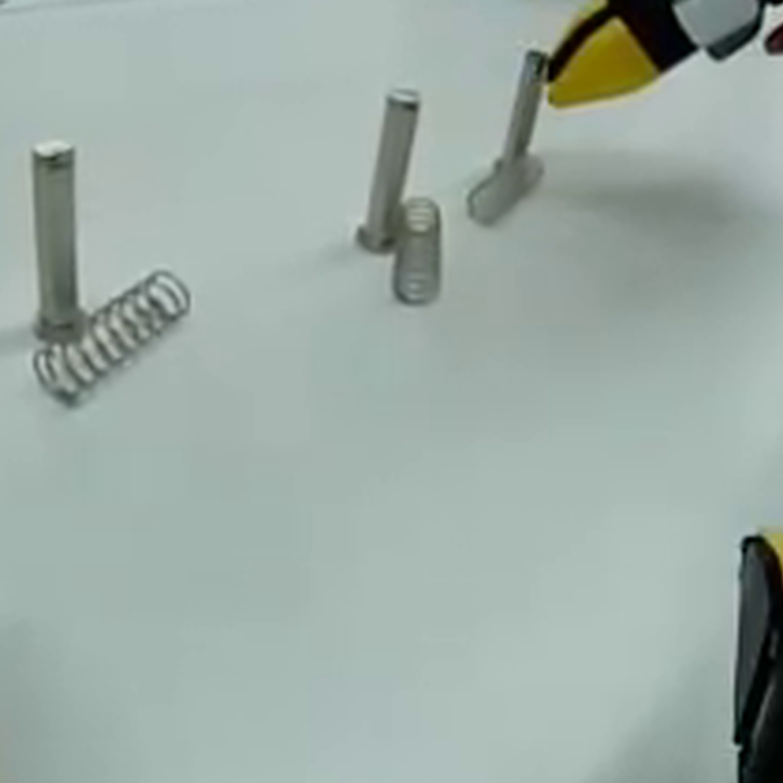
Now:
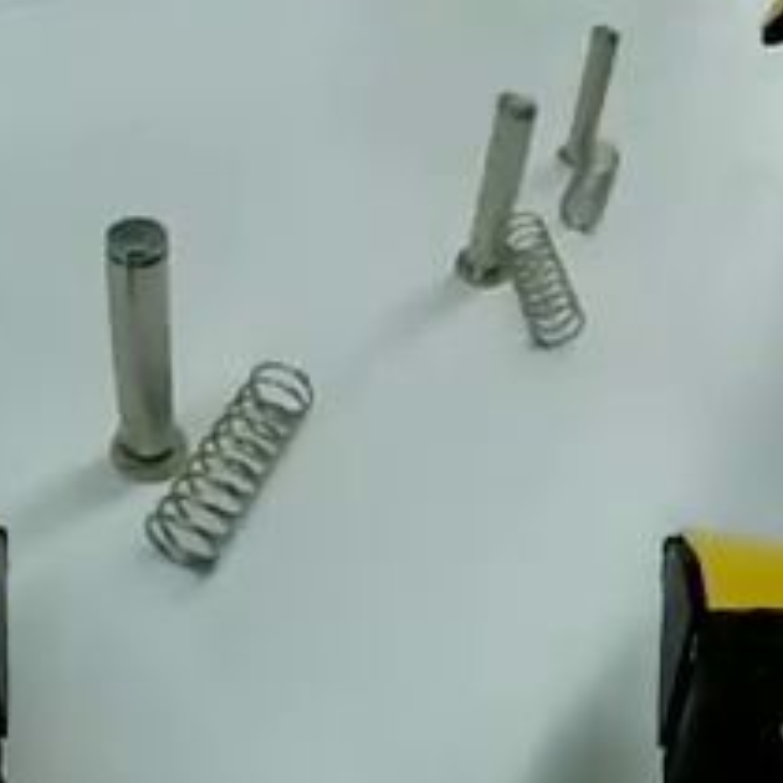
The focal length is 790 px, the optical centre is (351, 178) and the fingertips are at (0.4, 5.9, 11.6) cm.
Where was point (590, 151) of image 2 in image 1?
[520, 162]
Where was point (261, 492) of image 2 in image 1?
[129, 361]
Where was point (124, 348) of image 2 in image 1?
[42, 235]
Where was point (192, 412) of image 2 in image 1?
[100, 303]
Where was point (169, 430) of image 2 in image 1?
[74, 306]
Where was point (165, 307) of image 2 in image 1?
[72, 205]
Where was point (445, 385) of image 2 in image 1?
[317, 320]
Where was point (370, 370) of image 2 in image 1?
[253, 299]
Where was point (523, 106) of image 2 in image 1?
[410, 99]
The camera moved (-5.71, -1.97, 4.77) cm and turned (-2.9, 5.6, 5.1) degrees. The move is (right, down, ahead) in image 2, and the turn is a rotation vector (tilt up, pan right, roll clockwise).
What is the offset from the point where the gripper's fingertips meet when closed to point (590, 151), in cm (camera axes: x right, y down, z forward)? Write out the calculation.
Match in image 1: (520, 162)
Lens distortion: small
With the camera's turn undone = (520, 162) rotated by (2.9, -5.6, -5.1) degrees = (437, 111)
Shift in x = 437 - 590 = -153 px
Pixels from centre = 437 - 351 = 86 px
Depth = (focal length * move right - pixels from centre * move ahead) / shift = (790 * (-5.71) - 86 * 4.77) / (-153) = (-4510.9 - 410.22) / (-153) = -4921.12 / (-153) = 32.2 cm
Right of the camera ≈ 10.1 cm
Down from the camera ≈ -1.1 cm
From the fingertips = (right, down, depth) - fingertips = (10.1, -1.1, 32.2) - (0.4, 5.9, 11.6) = (9.7, -7.0, 20.6) cm
Between the fingers? no
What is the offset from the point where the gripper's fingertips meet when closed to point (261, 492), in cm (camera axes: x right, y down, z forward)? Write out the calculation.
Match in image 1: (129, 361)
Lens distortion: significant, but it mostly cancels in the depth
With the camera's turn undone = (129, 361) rotated by (2.9, -5.6, -5.1) degrees = (62, 347)
Shift in x = 62 - 261 = -199 px
Pixels from centre = 62 - 351 = -289 px
Depth = (focal length * move right - pixels from centre * move ahead) / shift = (790 * (-5.71) - (-289) * 4.77) / (-199) = (-4510.9 - (-1378.53)) / (-199) = -3132.37 / (-199) = 15.7 cm
Right of the camera ≈ -1.9 cm
Down from the camera ≈ 6.6 cm
From the fingertips = (right, down, depth) - fingertips = (-1.9, 6.6, 15.7) - (0.4, 5.9, 11.6) = (-2.3, 0.7, 4.1) cm
Between the fingers? no
